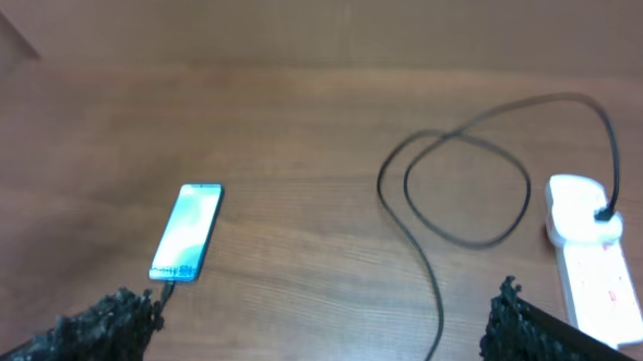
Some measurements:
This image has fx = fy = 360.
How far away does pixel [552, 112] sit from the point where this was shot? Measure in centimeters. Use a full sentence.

Looking through the camera, pixel [552, 112] is about 57.1 cm away.

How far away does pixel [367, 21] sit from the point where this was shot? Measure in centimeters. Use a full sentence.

Looking through the camera, pixel [367, 21] is about 63.5 cm away.

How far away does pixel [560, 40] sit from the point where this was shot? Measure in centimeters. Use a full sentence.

Looking through the camera, pixel [560, 40] is about 58.4 cm away.

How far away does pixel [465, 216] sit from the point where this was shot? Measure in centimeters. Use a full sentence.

Looking through the camera, pixel [465, 216] is about 49.0 cm away.

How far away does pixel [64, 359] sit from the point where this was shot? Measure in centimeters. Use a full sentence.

Looking through the camera, pixel [64, 359] is about 6.5 cm away.

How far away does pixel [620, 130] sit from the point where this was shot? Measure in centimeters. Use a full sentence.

Looking through the camera, pixel [620, 130] is about 53.2 cm away.

